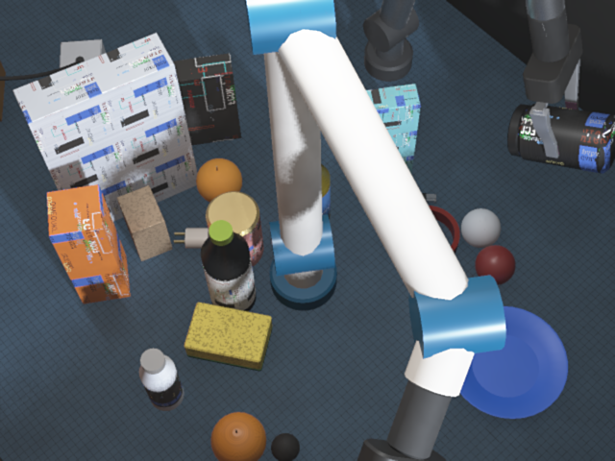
- Estimate how far the ball @ column 480, row 228 lies from the bottle @ column 160, row 380 in the physical scene. Use m. Digits only.
= 0.50
- Estimate how far the box @ column 113, row 124 lies from pixel column 521, row 26 in the physical scene. Use m. Digits only.
= 0.67
- Estimate how far pixel column 116, row 122 lies from pixel column 84, row 253 in the physical scene. Use m. Digits only.
= 0.18
- Estimate how far pixel column 129, row 23 lies from pixel column 40, row 408 in the physical scene. Use m. Digits only.
= 0.67
- Estimate how far pixel column 177, row 399 lies from pixel column 227, row 336 in the physical scene. Use m. Digits only.
= 0.11
- Compute the depth of the box @ column 113, row 124 in camera coordinates. Use m. Digits only.
= 1.35
- How far does pixel column 116, row 122 lie from the point of view of this shot (m)? Digits only.
= 1.35
- Which is at a greater distance from the camera, the ball @ column 480, row 228 or pixel column 129, row 23?
= pixel column 129, row 23
